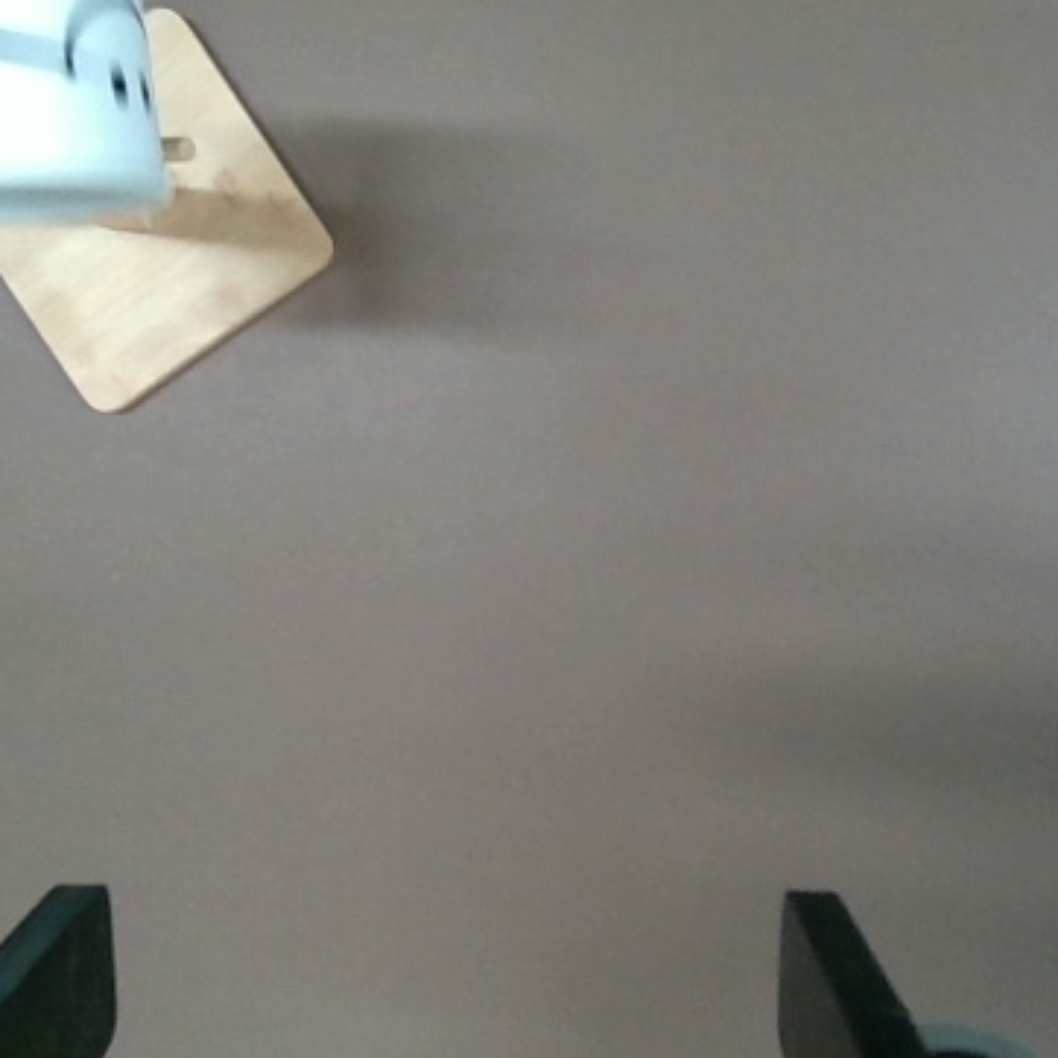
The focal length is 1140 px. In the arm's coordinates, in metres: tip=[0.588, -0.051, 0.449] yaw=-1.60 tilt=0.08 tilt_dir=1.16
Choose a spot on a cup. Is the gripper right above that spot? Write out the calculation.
Cup: pixel (1, 62)
Where the gripper would land: (560, 588)
Offset right in the image ≈ -0.145 m
Offset up in the image ≈ 0.186 m
Image right, in the arm's axes = (cos(yaw), sin(yaw)) = (cos(-1.60), sin(-1.60)) = (-0.029, -1.000)
Image up, in the arm's axes = (-sin(yaw), cos(yaw)) = (1.000, -0.029)
Move = offset right · image right + offset up · image up = -0.145 · (-0.029, -1.000) + 0.186 · (1.000, -0.029) = (0.190, 0.140) m
New position = tip + move = (0.588, -0.051) + (0.190, 0.140) = (0.778, 0.089) m
Length of the move = √(0.190² + 0.140²) = 0.236 m
Lined up (within 0.02 m)? 0.236 ≥ 0.02, so no
